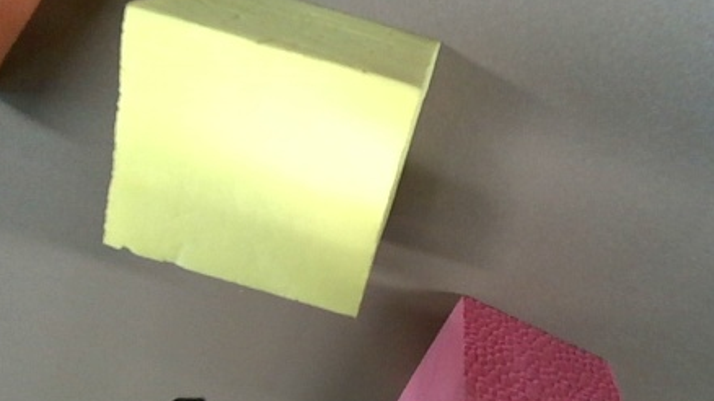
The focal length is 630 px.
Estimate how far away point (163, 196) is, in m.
0.144
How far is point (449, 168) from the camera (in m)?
0.202
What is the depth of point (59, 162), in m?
0.209
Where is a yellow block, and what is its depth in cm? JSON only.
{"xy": [268, 108], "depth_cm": 13.5}
